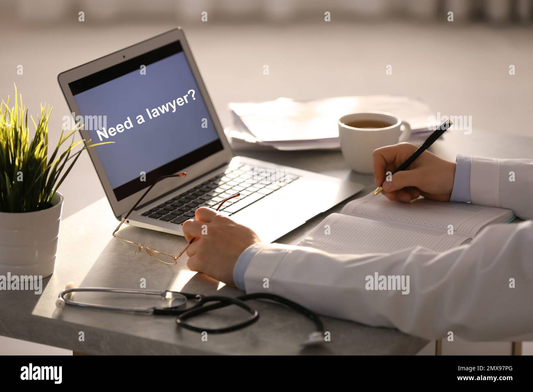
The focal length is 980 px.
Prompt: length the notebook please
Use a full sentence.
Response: Tip to tip, the notebook measures about 25.7 cm.

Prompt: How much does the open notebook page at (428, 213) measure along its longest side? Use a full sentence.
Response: The maximum extent of the open notebook page at (428, 213) is roughly 20.2 cm.

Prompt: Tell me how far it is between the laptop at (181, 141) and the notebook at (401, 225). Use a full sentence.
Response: The straight-line distance between the laptop at (181, 141) and the notebook at (401, 225) is 33.4 cm.

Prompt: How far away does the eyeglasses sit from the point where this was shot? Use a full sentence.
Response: The eyeglasses is at a depth of 114.6 cm.

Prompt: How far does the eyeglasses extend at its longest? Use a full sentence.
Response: Physically, the eyeglasses is about 14.1 cm in length.

